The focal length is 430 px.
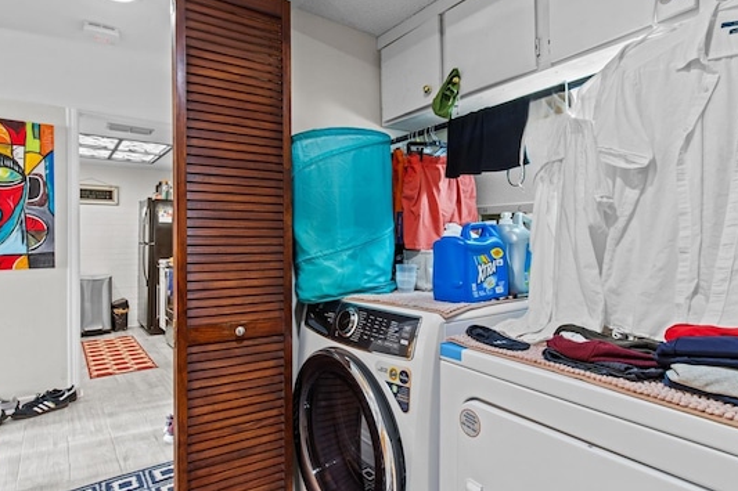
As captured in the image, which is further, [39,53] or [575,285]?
[39,53]

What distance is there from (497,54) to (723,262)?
1.06 meters

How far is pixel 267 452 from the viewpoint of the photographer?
168 cm

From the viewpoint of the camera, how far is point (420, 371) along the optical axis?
1.24m

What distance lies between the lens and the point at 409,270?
1.87m

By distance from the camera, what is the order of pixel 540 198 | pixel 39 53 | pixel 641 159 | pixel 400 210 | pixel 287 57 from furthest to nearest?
pixel 39 53
pixel 400 210
pixel 287 57
pixel 540 198
pixel 641 159

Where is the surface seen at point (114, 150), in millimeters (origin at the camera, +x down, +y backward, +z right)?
(-1171, -5199, -3134)

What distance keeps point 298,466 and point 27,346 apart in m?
2.94

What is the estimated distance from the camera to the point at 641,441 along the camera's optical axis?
30.3 inches

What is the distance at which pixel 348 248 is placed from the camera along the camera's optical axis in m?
1.70

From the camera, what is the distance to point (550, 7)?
4.94 ft

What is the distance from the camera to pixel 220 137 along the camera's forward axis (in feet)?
5.16

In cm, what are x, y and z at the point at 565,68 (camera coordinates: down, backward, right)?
(-62, -154, 69)

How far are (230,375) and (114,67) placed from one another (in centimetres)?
260

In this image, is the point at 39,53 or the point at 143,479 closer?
the point at 143,479

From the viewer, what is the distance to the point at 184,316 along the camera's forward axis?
1494mm

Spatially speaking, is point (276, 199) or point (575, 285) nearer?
point (575, 285)

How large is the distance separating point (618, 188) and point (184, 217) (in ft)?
4.60

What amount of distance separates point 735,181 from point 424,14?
1.46m

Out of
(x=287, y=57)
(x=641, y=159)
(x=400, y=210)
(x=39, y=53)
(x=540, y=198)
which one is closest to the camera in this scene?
(x=641, y=159)

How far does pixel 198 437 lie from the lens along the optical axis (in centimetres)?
152

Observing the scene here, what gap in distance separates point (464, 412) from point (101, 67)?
3320mm

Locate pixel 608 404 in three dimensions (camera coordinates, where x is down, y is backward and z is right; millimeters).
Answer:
(308, -830, 461)
